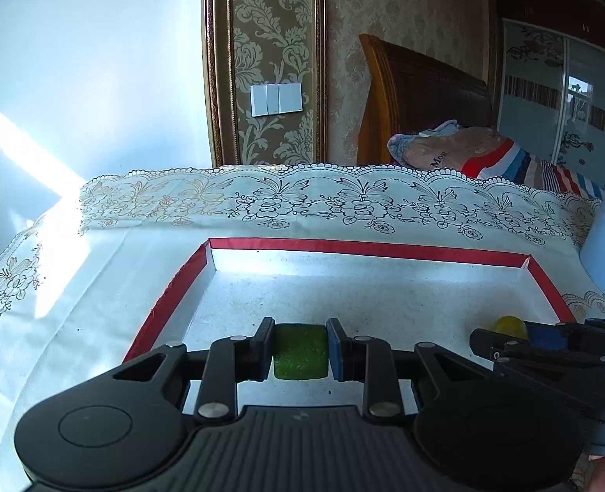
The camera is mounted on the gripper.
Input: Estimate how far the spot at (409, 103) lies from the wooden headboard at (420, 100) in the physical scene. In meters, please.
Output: roughly 0.122 meters
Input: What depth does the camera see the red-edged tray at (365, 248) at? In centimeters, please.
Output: roughly 24.3 centimeters
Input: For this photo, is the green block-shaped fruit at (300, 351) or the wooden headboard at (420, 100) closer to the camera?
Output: the green block-shaped fruit
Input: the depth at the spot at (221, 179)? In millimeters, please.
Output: roughly 450 millimeters
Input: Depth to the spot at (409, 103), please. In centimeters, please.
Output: roughly 104.3 centimeters
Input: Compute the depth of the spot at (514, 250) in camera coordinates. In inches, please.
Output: roughly 11.5 inches
